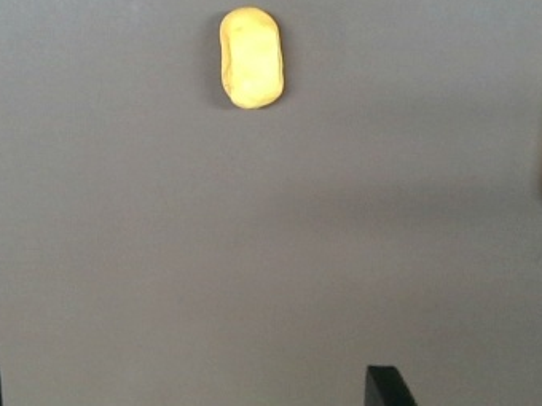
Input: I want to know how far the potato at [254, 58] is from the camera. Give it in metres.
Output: approx. 0.546 metres
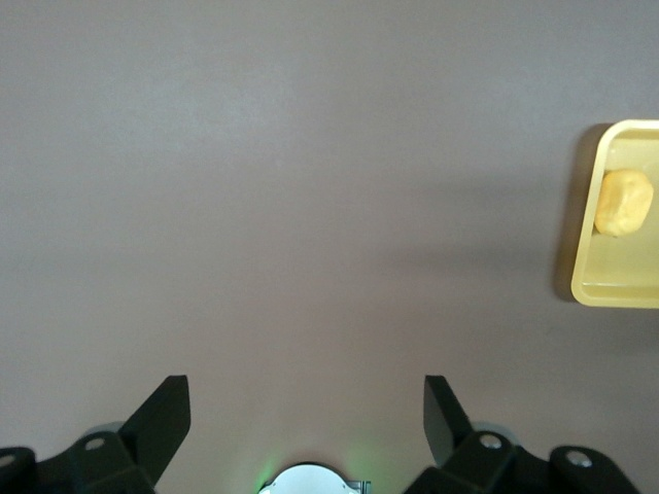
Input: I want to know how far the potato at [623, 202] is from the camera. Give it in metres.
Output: approx. 0.526 metres
